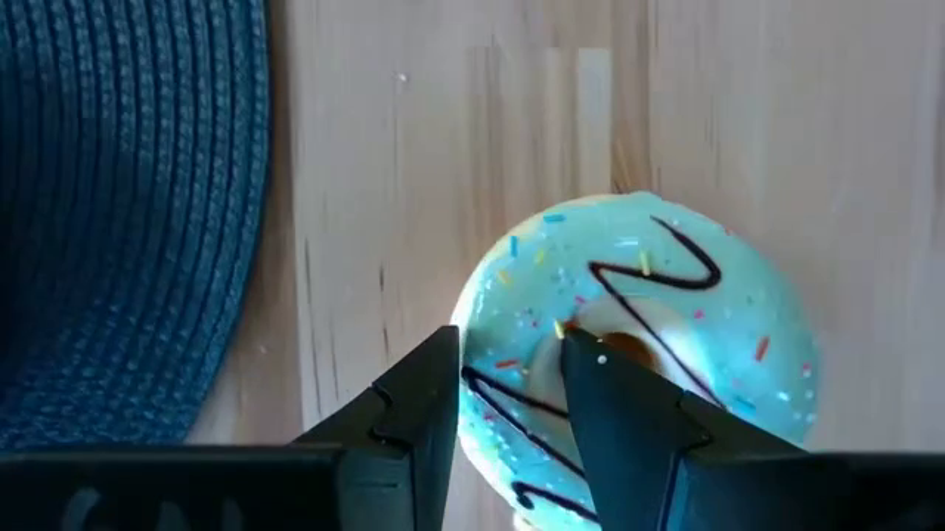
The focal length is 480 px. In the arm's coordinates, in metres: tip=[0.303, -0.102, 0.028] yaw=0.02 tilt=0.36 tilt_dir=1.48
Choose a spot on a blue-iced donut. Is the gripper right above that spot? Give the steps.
Blue-iced donut: pixel (622, 266)
Going straight down, the gripper lands at: (520, 354)
Error right in the image ≈ 0.020 m
Error up in the image ≈ 0.020 m
Image right, in the arm's axes = (cos(yaw), sin(yaw)) = (cos(0.02), sin(0.02)) = (1.000, 0.020)
Image up, in the arm's axes = (-sin(yaw), cos(yaw)) = (-0.020, 1.000)
Move = error right * image right + error up * image up = 0.020 * (1.000, 0.020) + 0.020 * (-0.020, 1.000) = (0.020, 0.020) m
New position = tip + move = (0.303, -0.102) + (0.020, 0.020) = (0.323, -0.082) m
Length of the move = sqrt(0.020^2 + 0.020^2) = 0.028 m
Lined up (within 0.02 m)? 0.028 >= 0.02, so no
